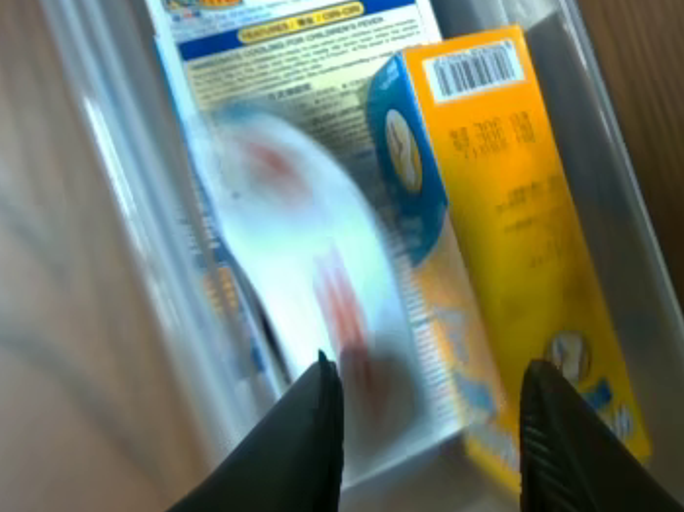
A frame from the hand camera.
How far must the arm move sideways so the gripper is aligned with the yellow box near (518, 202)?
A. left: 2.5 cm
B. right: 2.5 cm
B
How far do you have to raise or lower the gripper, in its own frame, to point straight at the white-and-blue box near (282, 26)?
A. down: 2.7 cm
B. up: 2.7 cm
B
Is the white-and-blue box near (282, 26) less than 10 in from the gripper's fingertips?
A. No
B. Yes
B
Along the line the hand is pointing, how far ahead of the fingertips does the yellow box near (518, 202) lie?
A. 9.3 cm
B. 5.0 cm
A
